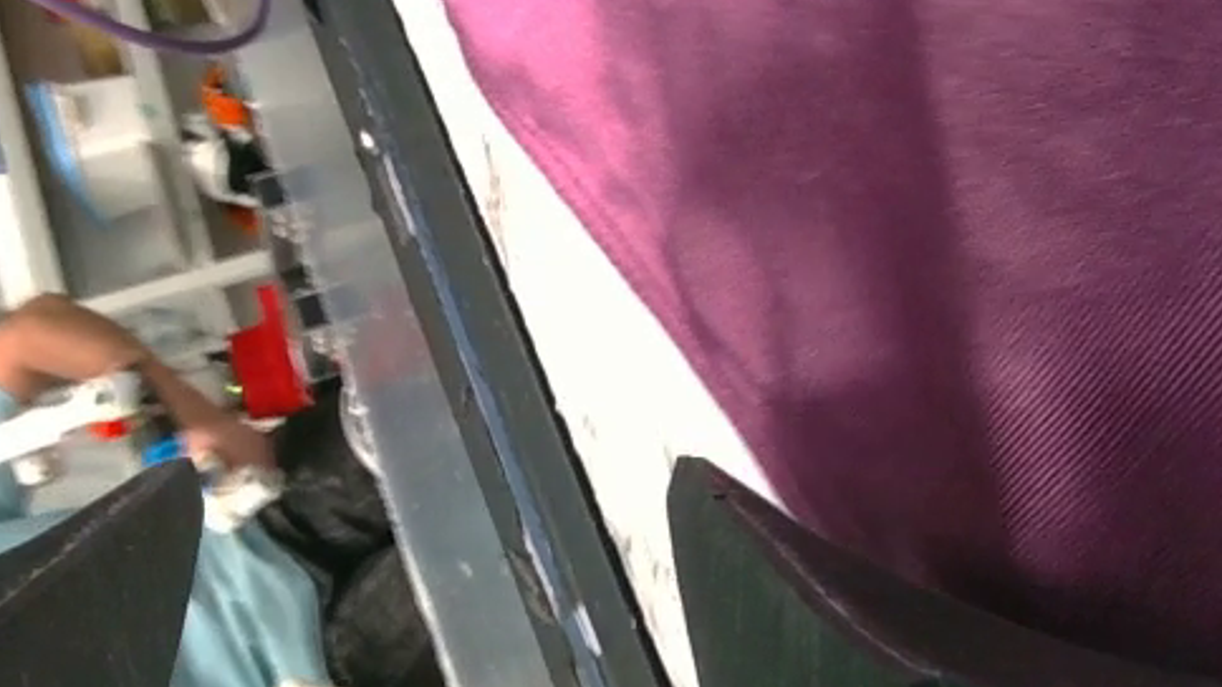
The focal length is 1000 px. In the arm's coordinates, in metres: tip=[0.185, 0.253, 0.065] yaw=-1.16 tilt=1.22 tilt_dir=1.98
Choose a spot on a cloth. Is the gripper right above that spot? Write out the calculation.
Cloth: at (872, 36)
Going straight down, the gripper lands at: (738, 382)
Gap right in the image ~ 0.005 m
Gap up in the image ~ 0.067 m
Image right, in the arm's axes = (cos(yaw), sin(yaw)) = (cos(-1.16), sin(-1.16)) = (0.399, -0.917)
Image up, in the arm's axes = (-sin(yaw), cos(yaw)) = (0.917, 0.399)
Move = gap right * image right + gap up * image up = 0.005 * (0.399, -0.917) + 0.067 * (0.917, 0.399) = (0.063, 0.022) m
Goal = tip + move = (0.185, 0.253) + (0.063, 0.022) = (0.248, 0.275) m
Length of the move = sqrt(0.063**2 + 0.022**2) = 0.067 m
Lined up (within 0.02 m)? 0.067 >= 0.02, so no
